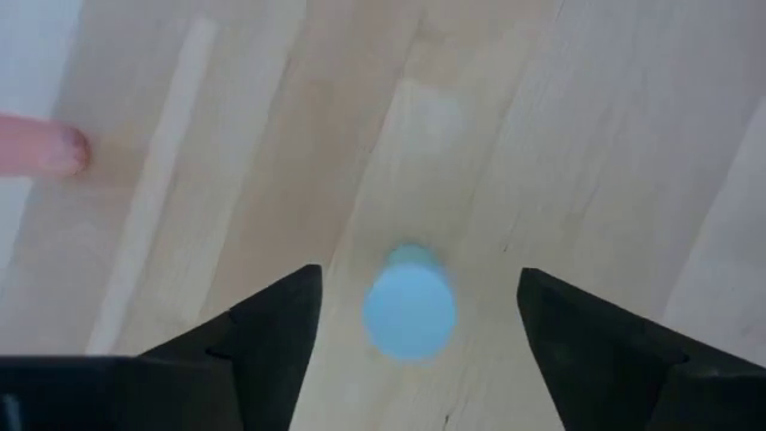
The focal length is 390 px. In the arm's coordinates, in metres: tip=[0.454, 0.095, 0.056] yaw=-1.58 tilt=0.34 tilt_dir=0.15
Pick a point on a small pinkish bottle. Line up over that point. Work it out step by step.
Small pinkish bottle: at (43, 147)
Where the gripper would land: (422, 286)
Offset right in the picture ≈ -0.148 m
Offset up in the picture ≈ 0.047 m
Picture right, in the arm's axes = (cos(yaw), sin(yaw)) = (cos(-1.58), sin(-1.58)) = (-0.009, -1.000)
Picture up, in the arm's axes = (-sin(yaw), cos(yaw)) = (1.000, -0.009)
Move = offset right × picture right + offset up × picture up = -0.148 × (-0.009, -1.000) + 0.047 × (1.000, -0.009) = (0.048, 0.148) m
Goal = tip + move = (0.454, 0.095) + (0.048, 0.148) = (0.502, 0.243) m
Length of the move = √(0.048² + 0.148²) = 0.156 m
Already lined up (within 0.02 m)? 0.156 ≥ 0.02, so no
